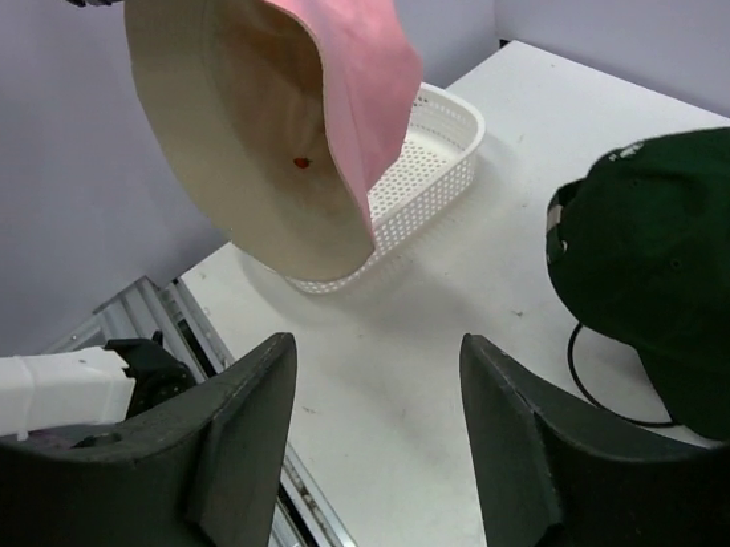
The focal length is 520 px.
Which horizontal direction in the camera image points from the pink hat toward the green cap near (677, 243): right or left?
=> right
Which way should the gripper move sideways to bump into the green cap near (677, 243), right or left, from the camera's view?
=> right
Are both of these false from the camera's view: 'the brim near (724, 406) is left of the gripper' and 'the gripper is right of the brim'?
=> yes
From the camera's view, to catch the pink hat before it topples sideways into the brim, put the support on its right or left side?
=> right
